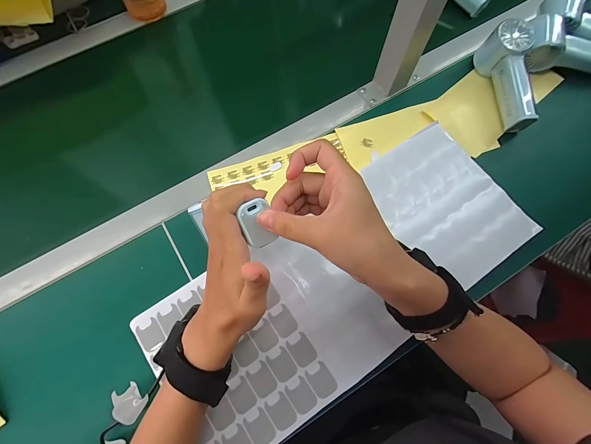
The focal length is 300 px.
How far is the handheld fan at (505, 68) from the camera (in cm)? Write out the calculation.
Edges: (506, 19), (512, 132)
Real span ≈ 16.3 cm
Span in the image = √((512 - 506)² + (132 - 19)²) = 113 px
Distance = focal length · real span / span in the image = 300 · 16.3 / 113 = 43.3 cm
